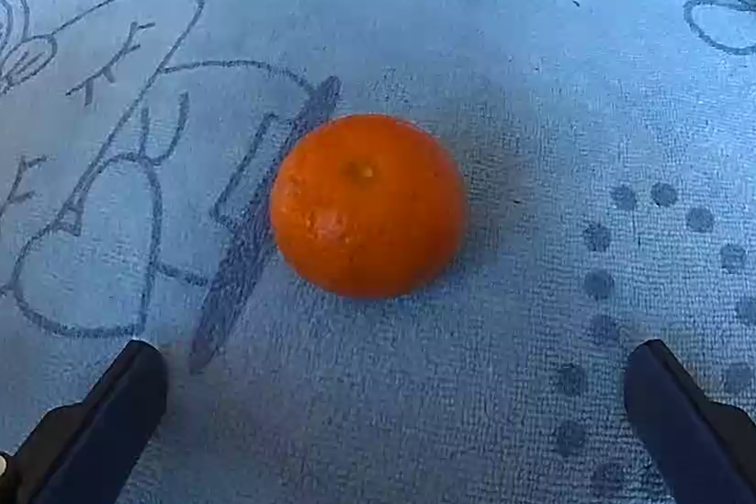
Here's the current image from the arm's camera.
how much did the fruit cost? can't tell from a photo
Could you tell me the width of the lone orange at (366, 205), in metres? The physical width of the lone orange at (366, 205) comes out to 0.038 meters.
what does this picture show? a small orange citrus fruit resting on a blue patterned cloth, with a gripper's two dark fingers at the lower edges.
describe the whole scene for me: a single orange citrus fruit, like a mandarin, sits on a light blue fabric surface. the fabric has darker blue printed designs, including a heart shape on the left and a trail of dots on the right. two dark gripper fingers poke in from the bottom corners.
